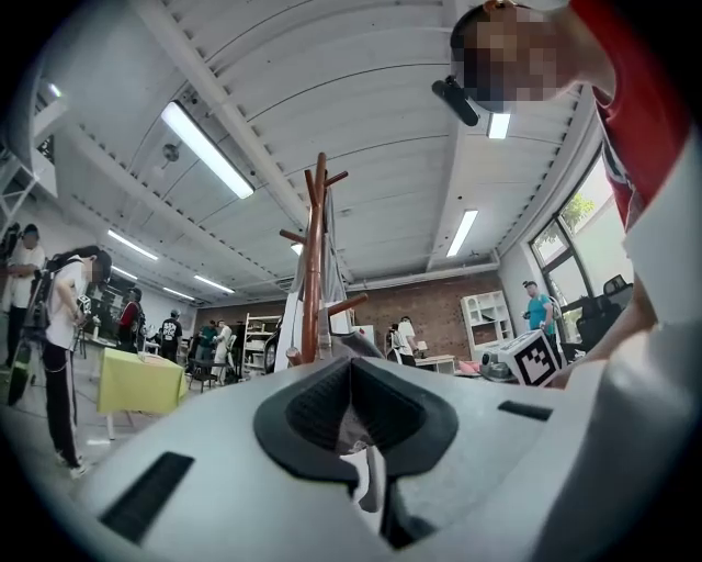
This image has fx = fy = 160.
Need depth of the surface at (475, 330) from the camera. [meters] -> 3.12 meters
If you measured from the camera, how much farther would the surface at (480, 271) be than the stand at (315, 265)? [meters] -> 3.19 meters
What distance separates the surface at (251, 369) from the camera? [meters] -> 3.77 meters
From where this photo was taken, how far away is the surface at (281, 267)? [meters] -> 3.79 meters
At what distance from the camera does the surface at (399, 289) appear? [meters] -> 4.02 meters
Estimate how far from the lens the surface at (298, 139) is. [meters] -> 1.33 meters
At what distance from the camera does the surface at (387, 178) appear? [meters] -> 1.84 meters
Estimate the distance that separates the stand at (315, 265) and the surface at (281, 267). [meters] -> 3.80 meters
